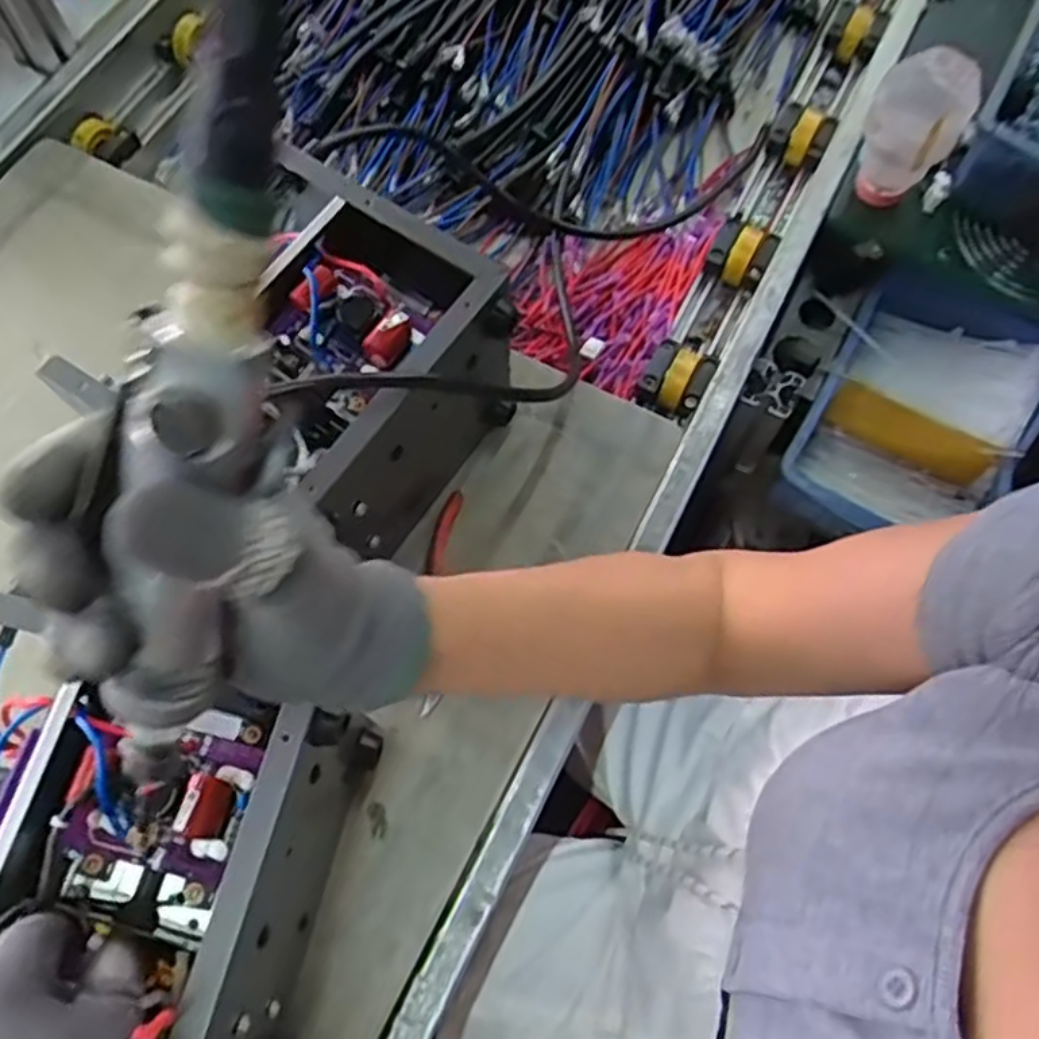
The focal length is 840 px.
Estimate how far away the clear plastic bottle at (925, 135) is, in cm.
62.5
